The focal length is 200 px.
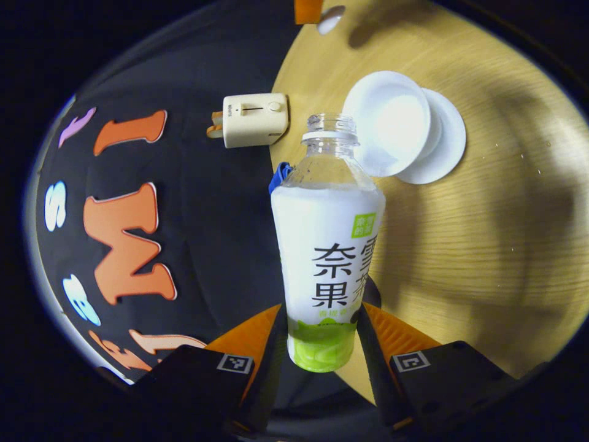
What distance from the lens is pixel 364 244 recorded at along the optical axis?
0.091m

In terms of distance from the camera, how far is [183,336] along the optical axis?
0.455 metres

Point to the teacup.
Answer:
[389, 120]

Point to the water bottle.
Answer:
[325,245]

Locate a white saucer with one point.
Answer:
(445,147)

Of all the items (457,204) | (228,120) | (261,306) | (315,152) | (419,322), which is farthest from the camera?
(261,306)

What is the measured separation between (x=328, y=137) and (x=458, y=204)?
0.131 m

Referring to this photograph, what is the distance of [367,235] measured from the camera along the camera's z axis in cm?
8.9

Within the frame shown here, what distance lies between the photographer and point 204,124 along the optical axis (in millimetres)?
522

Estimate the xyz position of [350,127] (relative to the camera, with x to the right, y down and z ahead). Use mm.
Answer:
(29, -58, 93)

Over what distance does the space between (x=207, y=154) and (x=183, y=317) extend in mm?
566

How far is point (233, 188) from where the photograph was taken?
56.5 centimetres

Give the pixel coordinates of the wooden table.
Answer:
(509,245)

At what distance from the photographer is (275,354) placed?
8.3 cm

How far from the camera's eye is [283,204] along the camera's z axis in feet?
0.295

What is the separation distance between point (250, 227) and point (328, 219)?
1.721 feet

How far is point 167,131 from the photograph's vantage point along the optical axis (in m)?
0.466

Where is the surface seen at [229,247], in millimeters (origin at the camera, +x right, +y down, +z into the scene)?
(-196, 88, 557)

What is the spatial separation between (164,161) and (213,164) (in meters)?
0.161

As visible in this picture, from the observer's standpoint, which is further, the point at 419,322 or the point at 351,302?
the point at 419,322

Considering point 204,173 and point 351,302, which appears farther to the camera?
point 204,173
